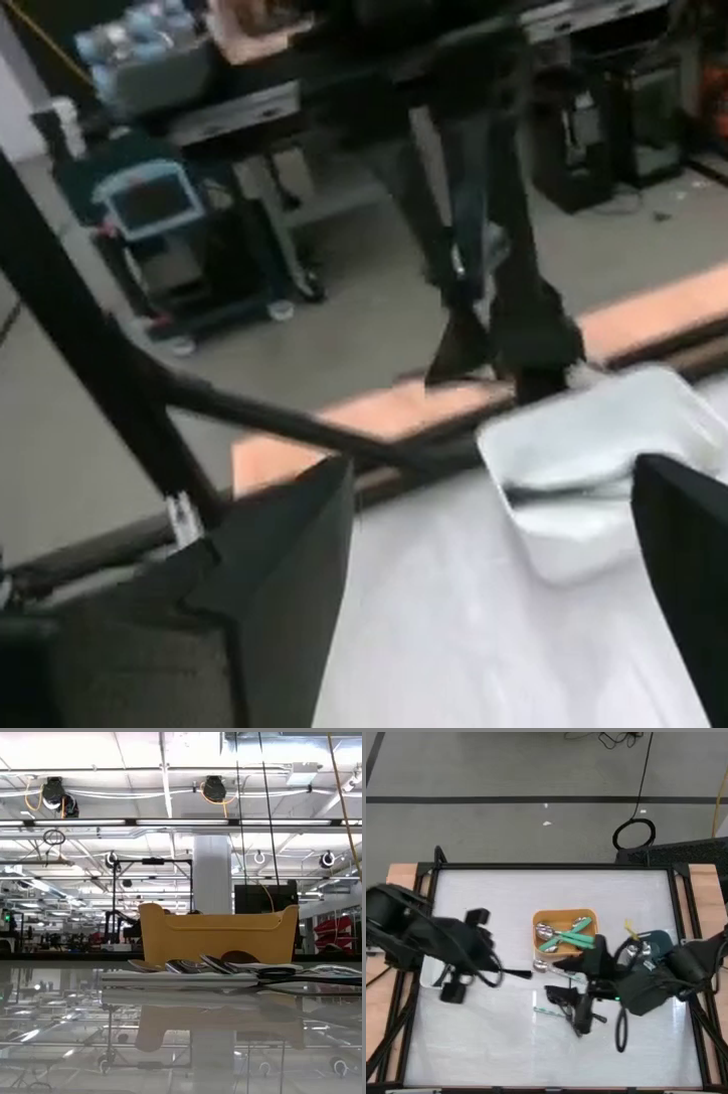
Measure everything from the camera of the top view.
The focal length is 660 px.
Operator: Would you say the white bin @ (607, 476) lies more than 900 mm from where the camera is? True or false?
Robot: False
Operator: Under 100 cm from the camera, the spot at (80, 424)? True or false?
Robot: False
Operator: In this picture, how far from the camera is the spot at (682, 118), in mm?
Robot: 2769 mm
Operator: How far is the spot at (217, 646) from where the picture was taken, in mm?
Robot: 56 mm
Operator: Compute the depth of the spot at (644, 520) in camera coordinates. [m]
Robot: 0.098 m
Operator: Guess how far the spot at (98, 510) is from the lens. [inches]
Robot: 85.5 in
